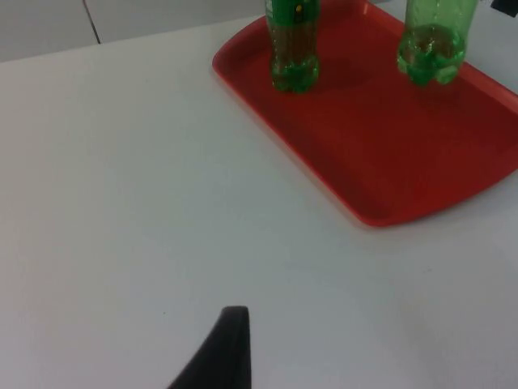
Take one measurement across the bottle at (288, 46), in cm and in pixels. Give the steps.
Real span ≈ 5.1 cm
Edge pixels: (272, 46), (316, 46)
Span in pixels = 316 - 272 = 44 px
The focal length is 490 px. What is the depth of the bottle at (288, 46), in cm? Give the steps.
Distance = focal length * real span / span in pixels = 490 * 5.1 / 44 = 56.8 cm
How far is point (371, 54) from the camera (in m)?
0.656
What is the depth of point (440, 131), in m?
0.558
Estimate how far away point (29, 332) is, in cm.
43.5
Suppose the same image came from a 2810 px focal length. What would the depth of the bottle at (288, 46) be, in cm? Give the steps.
Distance = focal length * real span / span in pixels = 2810 * 5.1 / 44 = 325.7 cm
